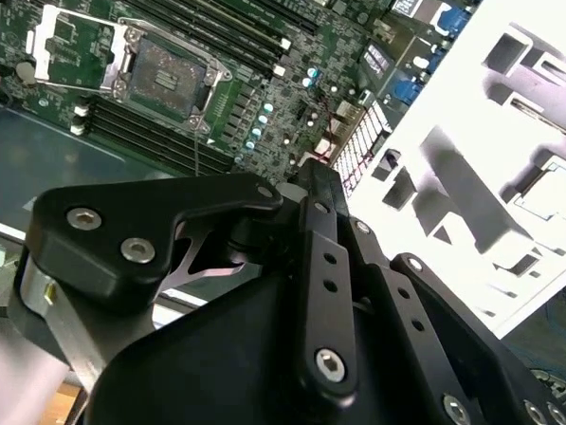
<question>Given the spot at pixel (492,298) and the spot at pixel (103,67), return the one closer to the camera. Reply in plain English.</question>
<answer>Comparing the spot at pixel (492,298) and the spot at pixel (103,67), the smaller distance from the camera belongs to the spot at pixel (103,67).</answer>
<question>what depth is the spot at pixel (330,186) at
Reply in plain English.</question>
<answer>Seen from the camera, the spot at pixel (330,186) lies at a depth of 15.0 cm.</answer>
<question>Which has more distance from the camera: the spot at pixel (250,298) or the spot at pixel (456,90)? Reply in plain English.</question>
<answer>Ranking the spot at pixel (456,90) and the spot at pixel (250,298) by depth, the farther comes out as the spot at pixel (456,90).</answer>
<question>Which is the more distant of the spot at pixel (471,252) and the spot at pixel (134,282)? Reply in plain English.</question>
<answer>Depth comparison of the spot at pixel (471,252) and the spot at pixel (134,282): the farther is the spot at pixel (471,252).</answer>
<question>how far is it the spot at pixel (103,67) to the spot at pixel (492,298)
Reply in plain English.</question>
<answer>The Euclidean distance from the spot at pixel (103,67) to the spot at pixel (492,298) measures 51.8 cm.</answer>
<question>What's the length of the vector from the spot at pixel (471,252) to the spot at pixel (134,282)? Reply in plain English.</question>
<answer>Between the spot at pixel (471,252) and the spot at pixel (134,282), the distance is 45.3 cm.</answer>
